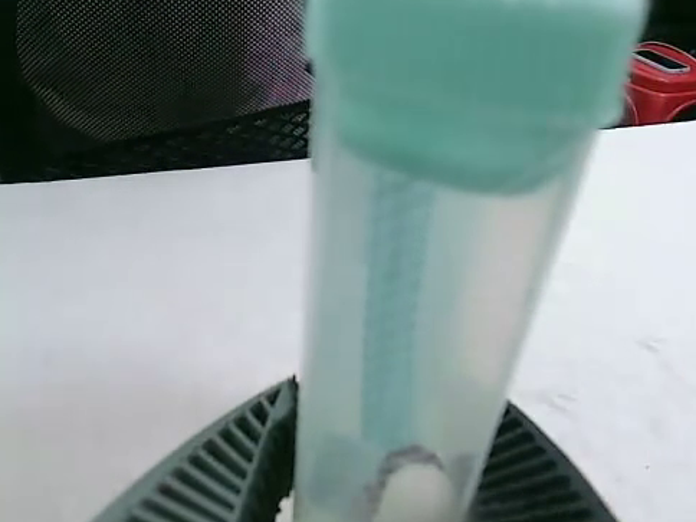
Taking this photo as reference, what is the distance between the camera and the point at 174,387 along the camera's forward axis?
10.79 inches

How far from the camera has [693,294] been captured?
351mm

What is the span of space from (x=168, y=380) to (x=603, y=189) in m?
0.312

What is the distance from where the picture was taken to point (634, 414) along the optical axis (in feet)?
0.941

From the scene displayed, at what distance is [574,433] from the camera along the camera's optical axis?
278 millimetres

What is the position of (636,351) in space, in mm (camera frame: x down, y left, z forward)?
(44, -140, 318)

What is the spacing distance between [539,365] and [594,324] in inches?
1.79

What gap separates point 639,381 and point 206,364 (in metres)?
0.198

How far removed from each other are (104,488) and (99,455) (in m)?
0.016

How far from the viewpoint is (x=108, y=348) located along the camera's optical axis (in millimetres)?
293

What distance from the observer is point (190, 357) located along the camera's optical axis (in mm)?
289

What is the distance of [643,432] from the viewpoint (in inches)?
11.00

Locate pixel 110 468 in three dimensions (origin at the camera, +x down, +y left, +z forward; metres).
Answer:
(0.077, 0.089, 0.241)

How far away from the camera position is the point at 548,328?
33.0 centimetres

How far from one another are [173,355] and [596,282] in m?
0.229

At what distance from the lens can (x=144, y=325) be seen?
1.002 feet

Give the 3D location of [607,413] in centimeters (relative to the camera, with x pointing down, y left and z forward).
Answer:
(6.7, -11.4, 28.7)
